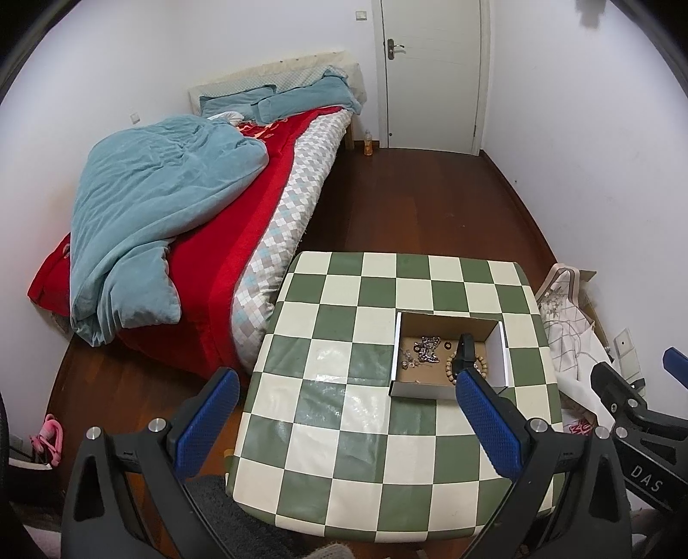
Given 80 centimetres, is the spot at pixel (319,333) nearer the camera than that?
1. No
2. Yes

2

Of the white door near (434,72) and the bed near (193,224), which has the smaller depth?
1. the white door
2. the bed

2

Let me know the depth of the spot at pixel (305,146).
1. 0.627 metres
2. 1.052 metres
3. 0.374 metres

2

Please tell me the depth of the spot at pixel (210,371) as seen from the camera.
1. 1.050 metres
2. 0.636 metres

2

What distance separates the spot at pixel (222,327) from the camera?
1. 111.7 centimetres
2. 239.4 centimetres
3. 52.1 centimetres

3

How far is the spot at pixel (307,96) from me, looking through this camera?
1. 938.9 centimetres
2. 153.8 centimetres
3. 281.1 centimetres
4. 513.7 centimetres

2

